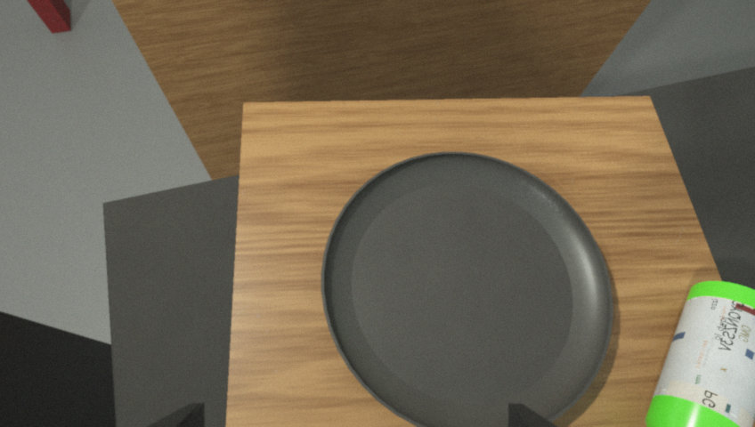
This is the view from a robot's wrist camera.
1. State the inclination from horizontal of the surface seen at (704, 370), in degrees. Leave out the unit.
40
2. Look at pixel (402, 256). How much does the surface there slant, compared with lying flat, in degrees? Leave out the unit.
0
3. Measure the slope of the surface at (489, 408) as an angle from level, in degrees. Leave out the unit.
22
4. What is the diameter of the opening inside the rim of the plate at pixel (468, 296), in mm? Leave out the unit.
237
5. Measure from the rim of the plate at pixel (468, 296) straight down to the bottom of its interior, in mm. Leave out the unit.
18
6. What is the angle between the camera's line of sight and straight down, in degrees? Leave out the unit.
24
